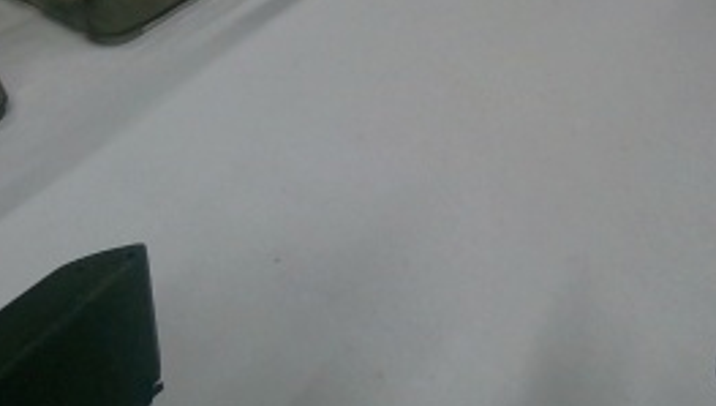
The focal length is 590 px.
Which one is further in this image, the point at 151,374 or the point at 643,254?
the point at 643,254

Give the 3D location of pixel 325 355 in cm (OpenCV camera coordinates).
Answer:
(-0.8, 3.6, 13.8)

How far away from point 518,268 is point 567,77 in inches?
3.61

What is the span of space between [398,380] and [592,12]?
0.611 feet

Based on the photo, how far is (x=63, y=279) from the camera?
0.07 metres

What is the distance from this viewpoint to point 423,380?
135 mm

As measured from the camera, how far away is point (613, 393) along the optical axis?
0.444 ft

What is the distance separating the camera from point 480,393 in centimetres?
13.4

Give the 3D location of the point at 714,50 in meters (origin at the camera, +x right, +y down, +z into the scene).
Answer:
(0.144, -0.062, 0.234)

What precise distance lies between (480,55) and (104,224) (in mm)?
141

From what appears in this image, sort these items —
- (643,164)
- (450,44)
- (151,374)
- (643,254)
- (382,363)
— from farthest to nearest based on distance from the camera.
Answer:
1. (450,44)
2. (643,164)
3. (643,254)
4. (382,363)
5. (151,374)

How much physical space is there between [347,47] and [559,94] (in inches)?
3.06

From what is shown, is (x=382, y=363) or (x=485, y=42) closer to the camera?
(x=382, y=363)

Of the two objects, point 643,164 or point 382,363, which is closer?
point 382,363

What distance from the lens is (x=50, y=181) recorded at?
167mm

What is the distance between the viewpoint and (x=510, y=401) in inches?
5.23

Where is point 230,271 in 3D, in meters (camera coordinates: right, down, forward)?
(-0.032, 0.017, 0.151)

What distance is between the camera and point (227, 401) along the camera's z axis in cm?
12.9

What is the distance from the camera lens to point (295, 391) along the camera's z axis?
0.432ft

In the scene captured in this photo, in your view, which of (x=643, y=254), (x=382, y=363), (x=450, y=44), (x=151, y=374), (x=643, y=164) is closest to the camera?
(x=151, y=374)

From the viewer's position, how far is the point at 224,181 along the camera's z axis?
171mm

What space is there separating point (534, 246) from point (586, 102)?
0.07m

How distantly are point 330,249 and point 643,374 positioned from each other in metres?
0.08
